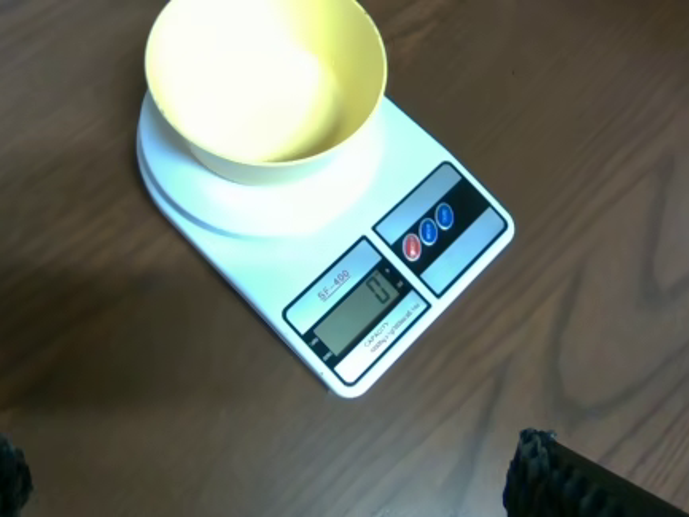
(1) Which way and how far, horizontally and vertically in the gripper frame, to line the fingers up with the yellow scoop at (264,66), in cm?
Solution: Left: 0.4 centimetres / up: 5.6 centimetres.
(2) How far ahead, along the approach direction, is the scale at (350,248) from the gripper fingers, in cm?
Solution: 20.2 centimetres.
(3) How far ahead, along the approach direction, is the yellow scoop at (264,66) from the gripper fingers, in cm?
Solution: 25.2 centimetres.
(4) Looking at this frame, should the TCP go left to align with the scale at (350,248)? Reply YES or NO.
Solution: NO.
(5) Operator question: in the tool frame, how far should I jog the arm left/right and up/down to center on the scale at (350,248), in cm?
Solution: Right: 4.5 centimetres / down: 3.7 centimetres.
